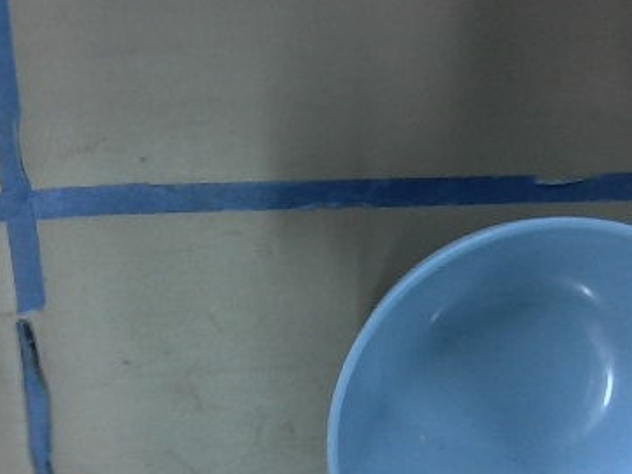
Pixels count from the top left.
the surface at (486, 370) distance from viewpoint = 28 cm
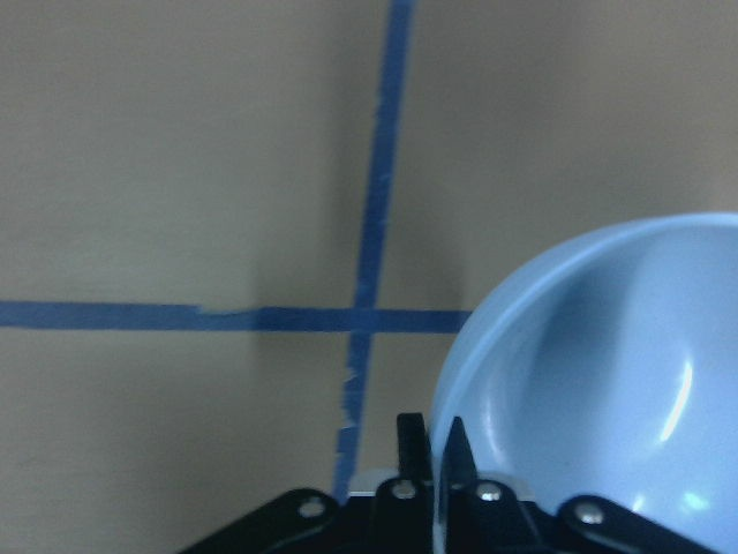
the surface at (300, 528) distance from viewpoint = 10 cm
